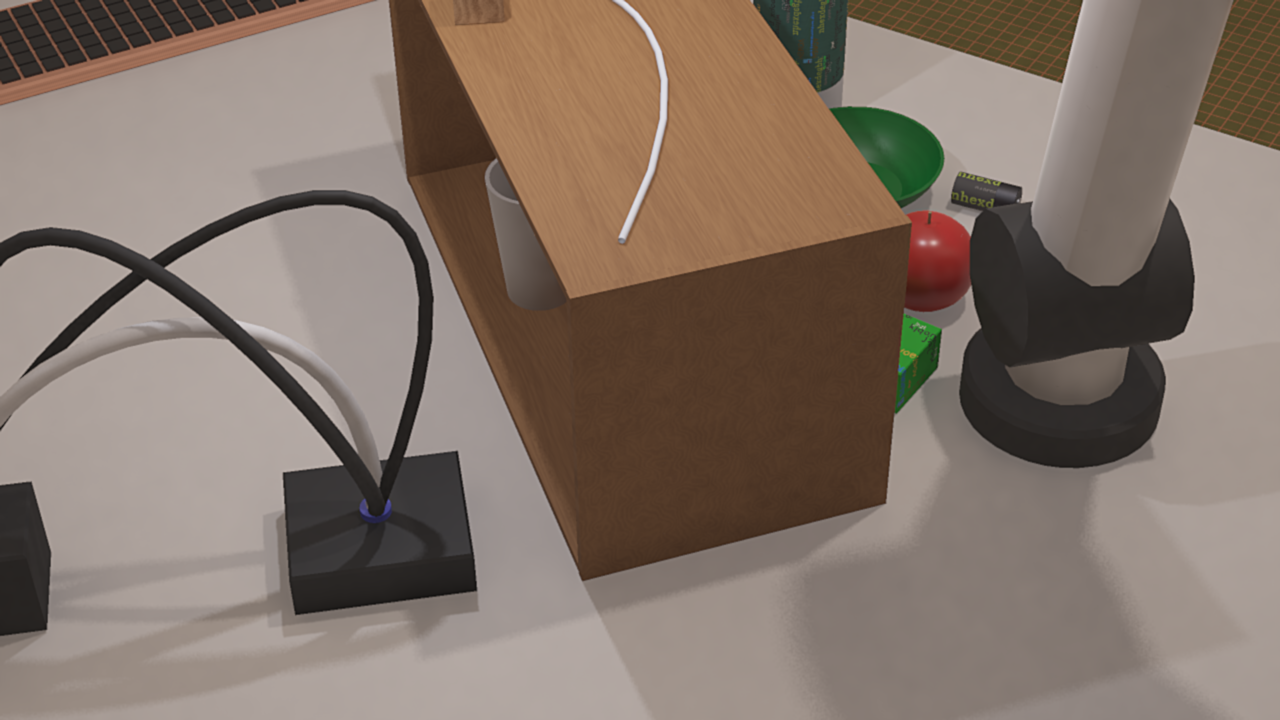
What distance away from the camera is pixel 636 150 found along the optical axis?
51.95 inches

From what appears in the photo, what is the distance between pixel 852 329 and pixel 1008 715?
0.824 ft

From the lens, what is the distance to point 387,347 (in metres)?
1.541

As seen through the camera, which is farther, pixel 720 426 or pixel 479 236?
pixel 479 236

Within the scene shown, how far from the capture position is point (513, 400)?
1.485 m

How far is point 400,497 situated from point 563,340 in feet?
0.703

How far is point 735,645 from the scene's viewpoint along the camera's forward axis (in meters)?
1.322

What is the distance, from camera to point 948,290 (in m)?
1.526

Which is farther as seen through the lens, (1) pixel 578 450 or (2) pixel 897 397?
(2) pixel 897 397

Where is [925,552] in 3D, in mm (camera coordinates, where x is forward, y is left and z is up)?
(1380, -186, -125)

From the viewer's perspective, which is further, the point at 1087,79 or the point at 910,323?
the point at 910,323

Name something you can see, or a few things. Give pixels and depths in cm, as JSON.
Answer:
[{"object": "battery", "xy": [983, 192], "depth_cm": 163.8}]

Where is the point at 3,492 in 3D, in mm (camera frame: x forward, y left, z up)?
(1333, 400, -83)

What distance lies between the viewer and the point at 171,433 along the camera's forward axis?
1474 mm

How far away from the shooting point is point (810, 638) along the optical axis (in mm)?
1326

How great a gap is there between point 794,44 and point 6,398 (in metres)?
0.709

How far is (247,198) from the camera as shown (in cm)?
167.9

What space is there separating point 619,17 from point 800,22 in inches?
10.65
